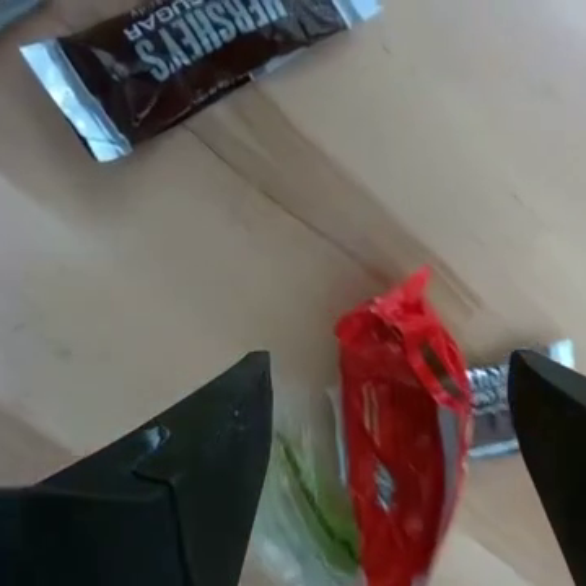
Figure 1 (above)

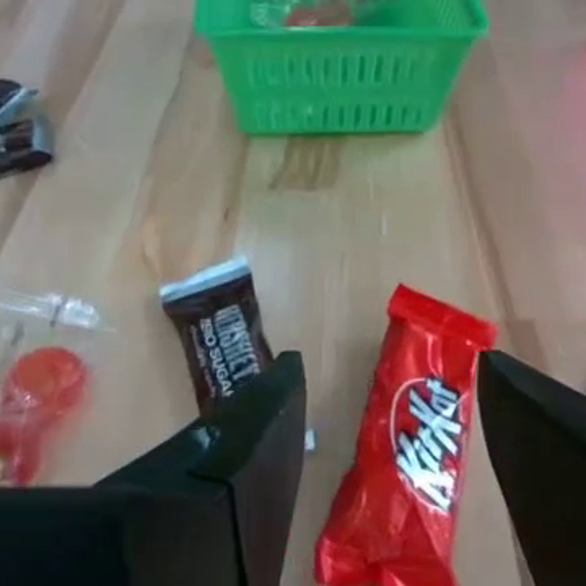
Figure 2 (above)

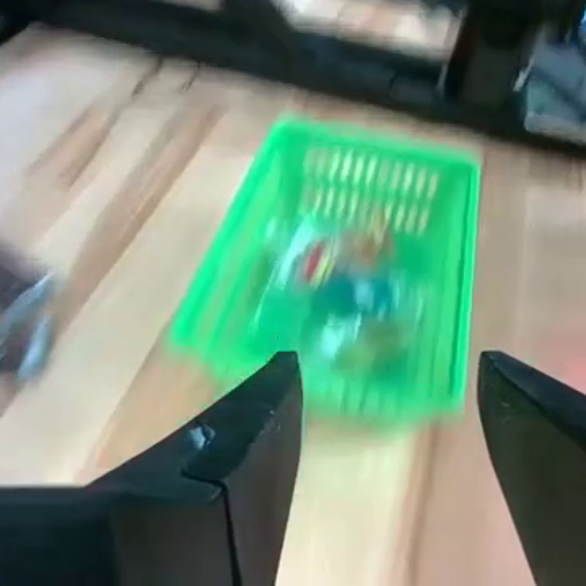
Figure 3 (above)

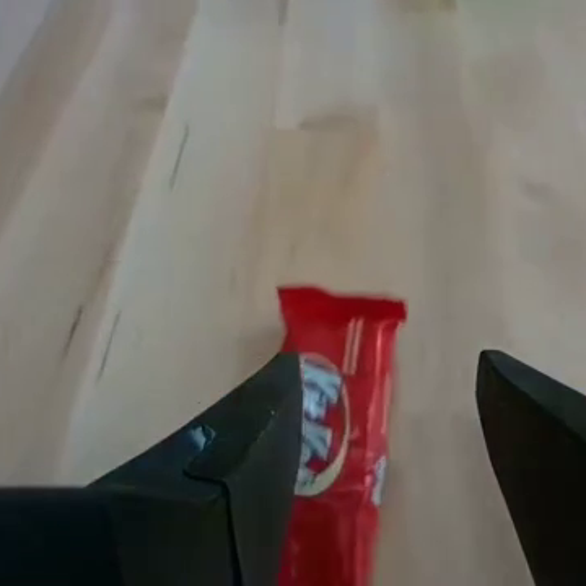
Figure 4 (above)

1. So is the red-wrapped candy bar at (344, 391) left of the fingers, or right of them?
left
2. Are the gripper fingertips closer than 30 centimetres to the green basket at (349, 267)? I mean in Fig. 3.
yes
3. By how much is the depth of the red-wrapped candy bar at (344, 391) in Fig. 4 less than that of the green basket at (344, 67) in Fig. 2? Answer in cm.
7 centimetres
